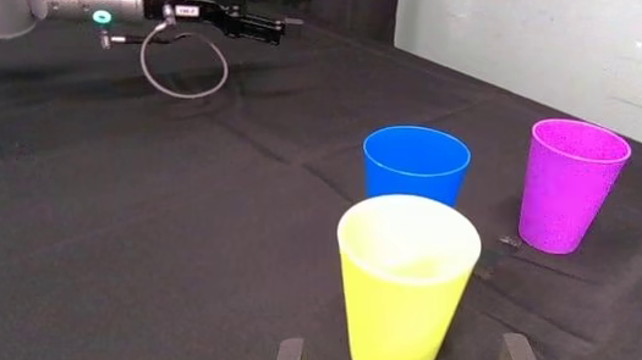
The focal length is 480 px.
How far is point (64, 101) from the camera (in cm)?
49.4
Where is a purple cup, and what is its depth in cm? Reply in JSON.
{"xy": [579, 159], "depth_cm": 29.4}
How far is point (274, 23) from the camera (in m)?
0.477
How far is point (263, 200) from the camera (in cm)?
37.4
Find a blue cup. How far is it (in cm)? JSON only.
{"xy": [410, 159], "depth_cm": 32.4}
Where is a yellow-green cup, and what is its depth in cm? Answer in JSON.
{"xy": [410, 249], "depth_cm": 24.6}
